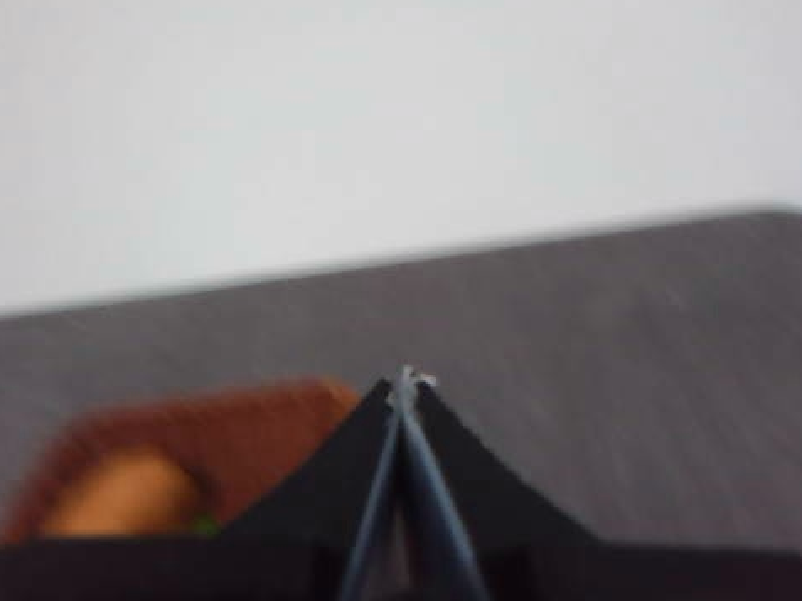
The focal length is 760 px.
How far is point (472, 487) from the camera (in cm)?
9.1
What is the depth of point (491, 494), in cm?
8.9
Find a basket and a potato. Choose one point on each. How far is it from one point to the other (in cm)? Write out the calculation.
Basket: at (219, 426), depth ≈ 48.5 cm
Potato: at (118, 495), depth ≈ 40.9 cm
Offset across the image ≈ 4.0 cm
Depth offset = 48.5 - 40.9 = 7.6 cm
Distance = √(offset across the image² + depth offset²) = √(4.0² + 7.6²) = 8.6 cm
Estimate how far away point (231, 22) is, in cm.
64.4
